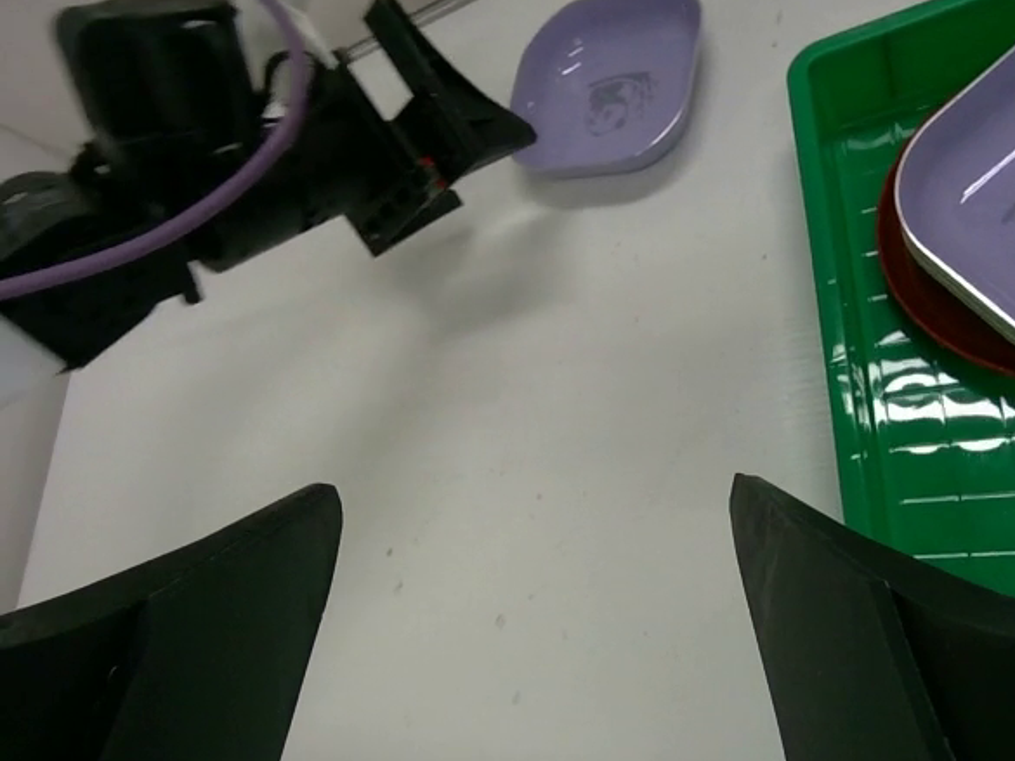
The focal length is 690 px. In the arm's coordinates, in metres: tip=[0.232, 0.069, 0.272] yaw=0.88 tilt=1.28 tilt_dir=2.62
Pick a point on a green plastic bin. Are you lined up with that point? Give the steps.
Green plastic bin: at (977, 470)
Spot straight below the gripper: (791, 590)
Offset right in the picture ≈ 0.094 m
Offset up in the picture ≈ 0.049 m
Picture right, in the arm's axes = (cos(yaw), sin(yaw)) = (cos(0.88), sin(0.88)) = (0.637, 0.771)
Picture up, in the arm's axes = (-sin(yaw), cos(yaw)) = (-0.771, 0.637)
Move = offset right × picture right + offset up × picture up = 0.094 × (0.637, 0.771) + 0.049 × (-0.771, 0.637) = (0.022, 0.104) m
Target = tip + move = (0.232, 0.069) + (0.022, 0.104) = (0.254, 0.173) m
Distance to move = √(0.022² + 0.104²) = 0.106 m
Lined up (within 0.02 m)? 0.106 ≥ 0.02, so no
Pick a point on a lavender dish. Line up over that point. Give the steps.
Lavender dish: at (602, 87)
Spot straight below the gripper: (791, 590)
Offset right in the picture ≈ -0.084 m
Offset up in the picture ≈ 0.365 m
Picture right, in the arm's axes = (cos(yaw), sin(yaw)) = (cos(0.88), sin(0.88)) = (0.637, 0.771)
Picture up, in the arm's axes = (-sin(yaw), cos(yaw)) = (-0.771, 0.637)
Move = offset right × picture right + offset up × picture up = -0.084 × (0.637, 0.771) + 0.365 × (-0.771, 0.637) = (-0.335, 0.168) m
Target = tip + move = (0.232, 0.069) + (-0.335, 0.168) = (-0.103, 0.237) m
Distance to move = √((-0.335)² + 0.168²) = 0.375 m
Lined up to begin with (within 0.02 m)? 0.375 ≥ 0.02, so no
